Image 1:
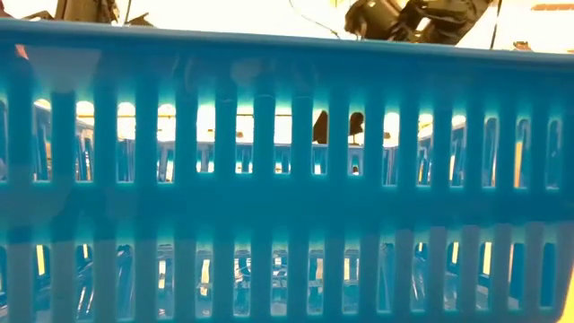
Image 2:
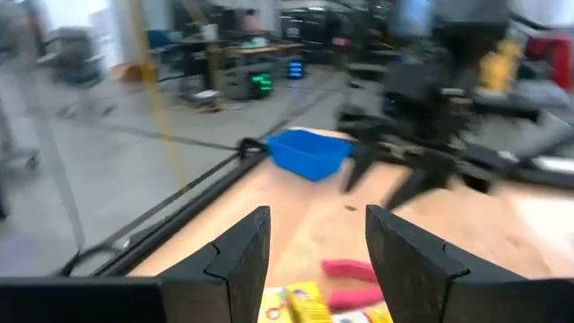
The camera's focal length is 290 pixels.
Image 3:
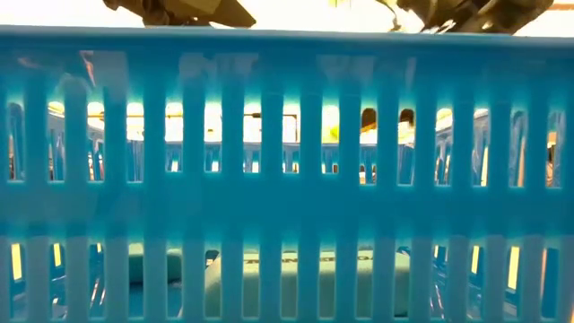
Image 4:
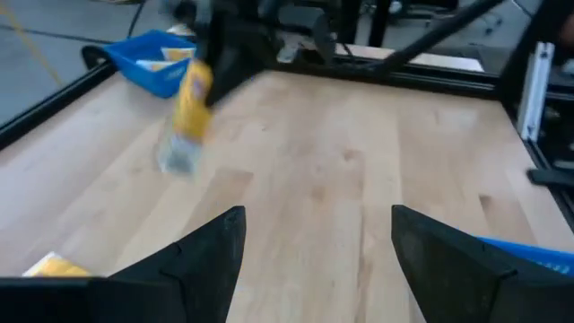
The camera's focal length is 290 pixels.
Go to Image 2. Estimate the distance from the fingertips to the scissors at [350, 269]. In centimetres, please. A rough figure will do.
Looks like 26 cm.
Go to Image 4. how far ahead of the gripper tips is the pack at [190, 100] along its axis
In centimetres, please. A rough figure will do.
14 cm.
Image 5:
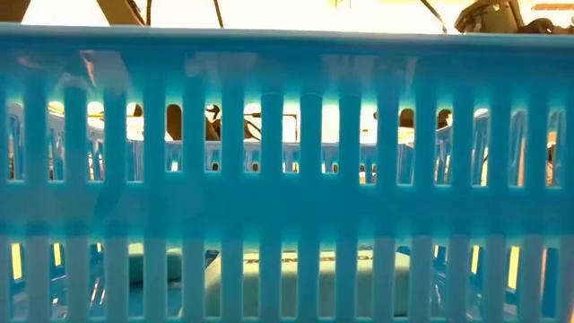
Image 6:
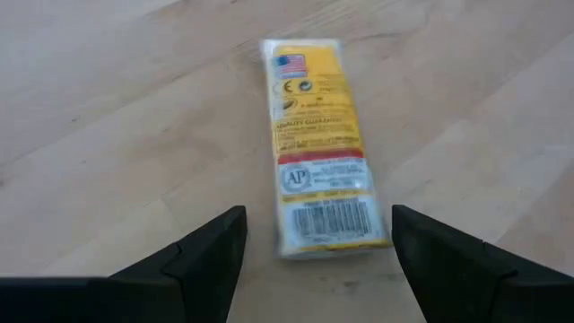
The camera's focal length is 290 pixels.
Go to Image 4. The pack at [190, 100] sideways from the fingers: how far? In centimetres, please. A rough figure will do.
9 cm to the left to line up with the pack at [190, 100].
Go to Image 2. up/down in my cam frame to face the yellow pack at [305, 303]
Nudge it down.
